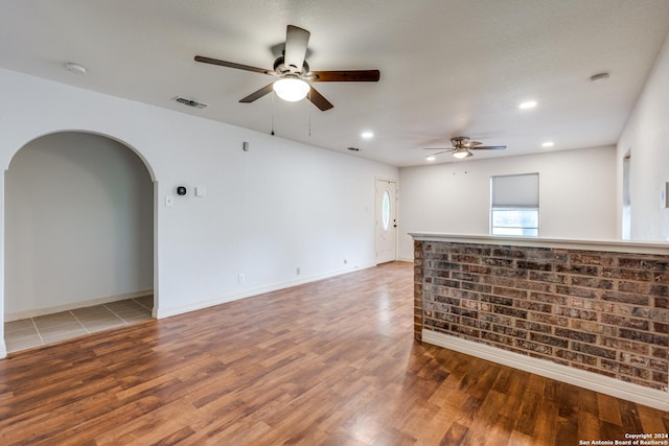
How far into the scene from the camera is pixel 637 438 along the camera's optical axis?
181cm

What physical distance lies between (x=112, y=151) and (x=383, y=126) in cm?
404

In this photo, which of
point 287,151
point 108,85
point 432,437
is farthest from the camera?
point 287,151

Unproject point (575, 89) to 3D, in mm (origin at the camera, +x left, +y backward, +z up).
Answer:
(-2445, -3172, 1358)

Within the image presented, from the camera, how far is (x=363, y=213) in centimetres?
736

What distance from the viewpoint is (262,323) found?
3.71m

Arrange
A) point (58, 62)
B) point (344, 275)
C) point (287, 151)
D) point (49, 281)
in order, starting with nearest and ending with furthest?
1. point (58, 62)
2. point (49, 281)
3. point (287, 151)
4. point (344, 275)

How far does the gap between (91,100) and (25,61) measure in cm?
66

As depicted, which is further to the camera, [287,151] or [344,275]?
[344,275]

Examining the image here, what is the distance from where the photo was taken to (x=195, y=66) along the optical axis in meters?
2.76

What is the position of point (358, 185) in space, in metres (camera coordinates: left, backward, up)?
(-0.54, -7.15, 0.86)

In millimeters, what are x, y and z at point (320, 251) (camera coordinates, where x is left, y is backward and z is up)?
(279, -6184, -558)

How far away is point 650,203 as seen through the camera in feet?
9.50

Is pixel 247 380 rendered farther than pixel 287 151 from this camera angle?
No

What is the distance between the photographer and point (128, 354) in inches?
114

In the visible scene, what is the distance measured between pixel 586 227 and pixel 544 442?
19.0ft

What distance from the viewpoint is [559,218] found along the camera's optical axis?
20.7 feet

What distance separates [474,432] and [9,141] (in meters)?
4.40

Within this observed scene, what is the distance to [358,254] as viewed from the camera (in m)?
7.19

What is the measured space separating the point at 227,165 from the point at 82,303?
9.14 feet

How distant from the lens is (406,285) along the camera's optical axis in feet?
18.3

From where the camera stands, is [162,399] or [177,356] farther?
[177,356]

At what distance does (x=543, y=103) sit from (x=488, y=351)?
2853 millimetres
